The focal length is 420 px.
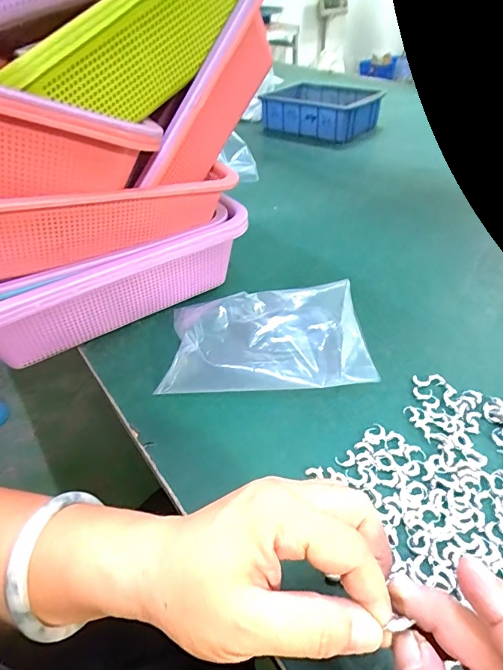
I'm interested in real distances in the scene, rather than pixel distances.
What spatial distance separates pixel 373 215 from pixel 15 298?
1.613ft

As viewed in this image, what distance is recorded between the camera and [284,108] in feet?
3.117

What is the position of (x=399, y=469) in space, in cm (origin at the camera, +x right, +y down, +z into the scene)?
(10.8, 9.8, 30.6)

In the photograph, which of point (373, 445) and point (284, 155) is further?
point (284, 155)

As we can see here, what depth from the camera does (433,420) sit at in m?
0.339

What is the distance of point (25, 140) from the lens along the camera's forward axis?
311 mm

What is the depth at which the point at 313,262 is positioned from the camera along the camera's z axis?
0.540 metres

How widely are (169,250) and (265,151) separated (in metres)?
0.629

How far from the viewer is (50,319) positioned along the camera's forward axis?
0.369 metres

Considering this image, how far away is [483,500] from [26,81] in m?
0.426

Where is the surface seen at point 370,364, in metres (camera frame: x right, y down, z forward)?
(0.103, 0.026, 0.366)

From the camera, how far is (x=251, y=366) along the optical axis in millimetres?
368

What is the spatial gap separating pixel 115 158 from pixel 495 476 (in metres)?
0.372

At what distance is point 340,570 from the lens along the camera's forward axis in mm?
170

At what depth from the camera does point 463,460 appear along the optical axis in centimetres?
31.0

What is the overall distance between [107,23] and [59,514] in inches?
13.28

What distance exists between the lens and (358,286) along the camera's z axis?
0.489m

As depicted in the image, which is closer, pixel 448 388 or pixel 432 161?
pixel 448 388

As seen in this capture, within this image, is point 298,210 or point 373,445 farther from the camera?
point 298,210

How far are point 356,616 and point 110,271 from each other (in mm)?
312

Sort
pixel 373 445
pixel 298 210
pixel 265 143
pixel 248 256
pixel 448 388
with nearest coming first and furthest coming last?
pixel 373 445 < pixel 448 388 < pixel 248 256 < pixel 298 210 < pixel 265 143

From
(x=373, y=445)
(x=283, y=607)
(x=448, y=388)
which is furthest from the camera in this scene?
(x=448, y=388)

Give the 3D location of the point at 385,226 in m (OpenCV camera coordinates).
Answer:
(0.191, -0.155, 0.596)
